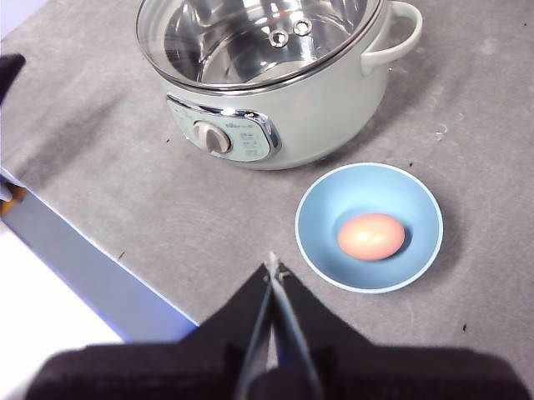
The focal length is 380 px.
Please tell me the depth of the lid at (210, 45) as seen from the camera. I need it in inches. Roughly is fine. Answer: Approx. 17 inches.
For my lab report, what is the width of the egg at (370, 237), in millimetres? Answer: Approx. 58 millimetres.
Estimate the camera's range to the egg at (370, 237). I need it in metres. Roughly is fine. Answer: Approx. 0.33 metres.
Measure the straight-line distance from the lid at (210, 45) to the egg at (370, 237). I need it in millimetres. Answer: Approx. 284 millimetres.
